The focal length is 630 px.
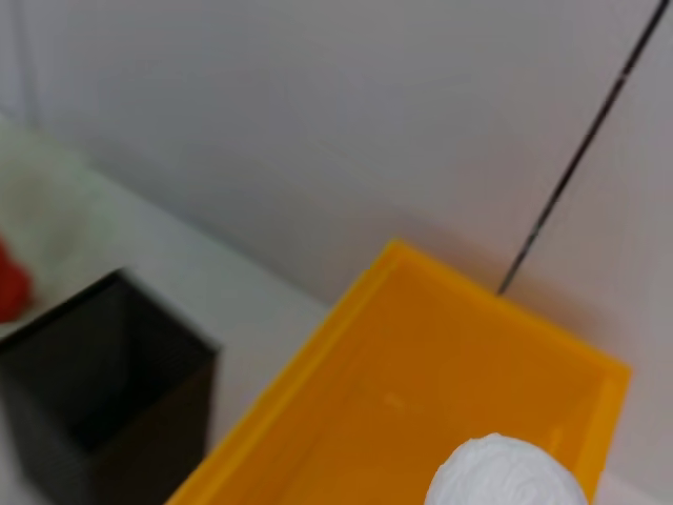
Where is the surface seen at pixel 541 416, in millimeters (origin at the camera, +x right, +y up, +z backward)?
(111, -91, -362)

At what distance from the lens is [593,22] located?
263 millimetres

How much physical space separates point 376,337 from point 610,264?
14.0 cm

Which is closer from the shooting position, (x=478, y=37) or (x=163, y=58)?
(x=478, y=37)

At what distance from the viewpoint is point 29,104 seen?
531 mm

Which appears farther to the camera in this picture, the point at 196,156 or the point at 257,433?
the point at 196,156

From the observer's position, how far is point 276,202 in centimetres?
42.4

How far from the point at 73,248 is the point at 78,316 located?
0.458 ft

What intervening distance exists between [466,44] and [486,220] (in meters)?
0.093

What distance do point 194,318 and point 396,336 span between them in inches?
5.61

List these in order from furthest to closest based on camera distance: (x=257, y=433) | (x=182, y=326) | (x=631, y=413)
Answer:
(x=631, y=413), (x=182, y=326), (x=257, y=433)

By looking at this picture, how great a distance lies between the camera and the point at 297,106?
371 mm

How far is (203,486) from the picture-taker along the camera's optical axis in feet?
0.795

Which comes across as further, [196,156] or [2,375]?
[196,156]

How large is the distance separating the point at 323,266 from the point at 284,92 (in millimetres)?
122

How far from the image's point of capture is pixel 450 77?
30.9 centimetres

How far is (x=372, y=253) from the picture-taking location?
1.317 ft

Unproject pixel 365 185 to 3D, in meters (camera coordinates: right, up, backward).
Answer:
(0.013, 0.040, -0.374)

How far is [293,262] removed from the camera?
450mm

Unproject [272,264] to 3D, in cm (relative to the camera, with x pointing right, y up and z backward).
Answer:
(-5.2, -0.8, -46.3)

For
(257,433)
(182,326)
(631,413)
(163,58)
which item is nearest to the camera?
(257,433)

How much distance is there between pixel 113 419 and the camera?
0.355 meters

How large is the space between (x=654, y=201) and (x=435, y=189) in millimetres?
107
